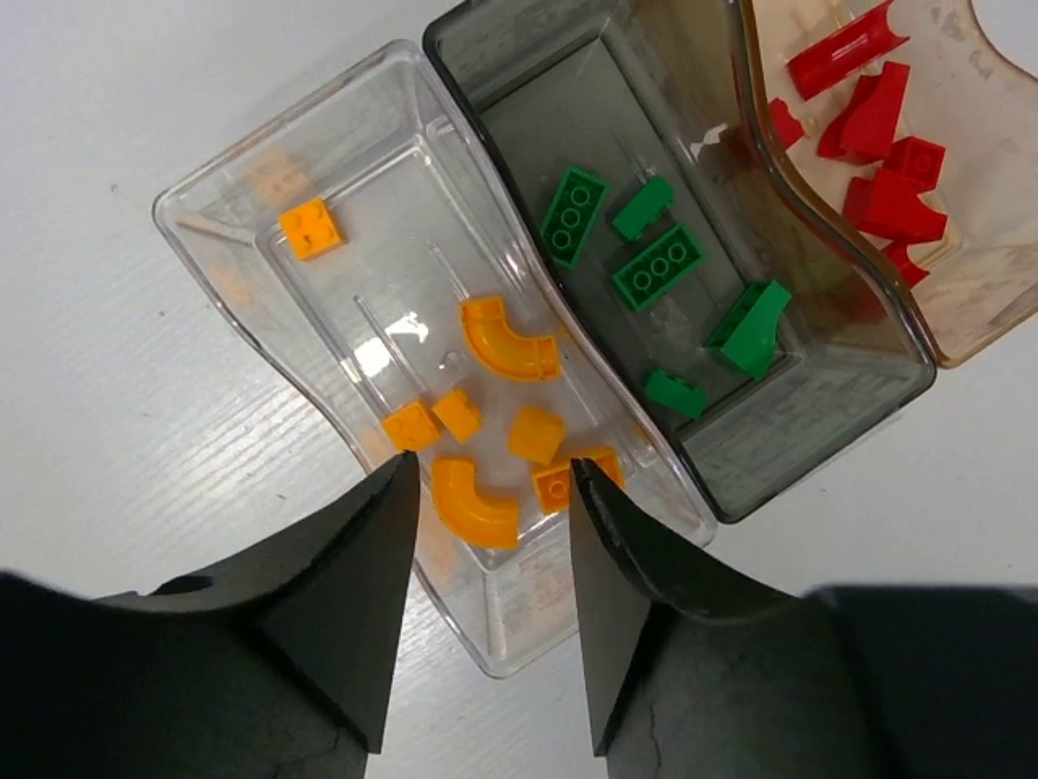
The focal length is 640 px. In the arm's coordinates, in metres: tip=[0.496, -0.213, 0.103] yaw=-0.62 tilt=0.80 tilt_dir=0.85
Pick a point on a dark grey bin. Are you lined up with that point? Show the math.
Dark grey bin: pixel (816, 458)
Going straight down, the gripper lands at: (479, 426)
Gap right in the picture ≈ 0.098 m
Gap up in the picture ≈ -0.003 m
Picture right, in the arm's axes = (cos(yaw), sin(yaw)) = (cos(-0.62), sin(-0.62)) = (0.814, -0.581)
Picture up, in the arm's axes = (-sin(yaw), cos(yaw)) = (0.581, 0.814)
Move = gap right × picture right + gap up × picture up = 0.098 × (0.814, -0.581) + (-0.003) × (0.581, 0.814) = (0.078, -0.059) m
New position = tip + move = (0.496, -0.213) + (0.078, -0.059) = (0.574, -0.272) m
Distance to move = √(0.078² + (-0.059)²) = 0.098 m
Lined up (within 0.02 m)? 0.098 ≥ 0.02, so no
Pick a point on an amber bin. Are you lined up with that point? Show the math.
Amber bin: pixel (982, 309)
Going straight down, the gripper lands at: (479, 426)
Gap right in the picture ≈ 0.158 m
Gap up in the picture ≈ 0.043 m
Picture right, in the arm's axes = (cos(yaw), sin(yaw)) = (cos(-0.62), sin(-0.62)) = (0.814, -0.581)
Picture up, in the arm's axes = (-sin(yaw), cos(yaw)) = (0.581, 0.814)
Move = gap right × picture right + gap up × picture up = 0.158 × (0.814, -0.581) + 0.043 × (0.581, 0.814) = (0.154, -0.057) m
New position = tip + move = (0.496, -0.213) + (0.154, -0.057) = (0.650, -0.270) m
Distance to move = √(0.154² + (-0.057)²) = 0.164 m
Lined up (within 0.02 m)? 0.164 ≥ 0.02, so no
